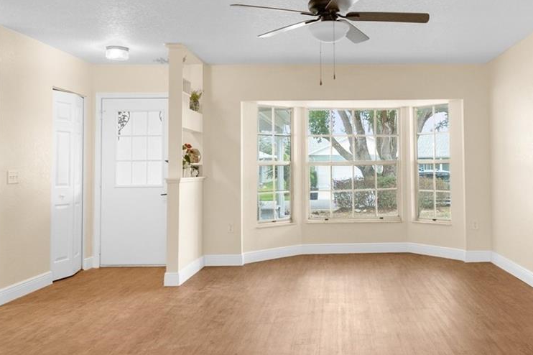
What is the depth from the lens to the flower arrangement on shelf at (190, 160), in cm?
629.7
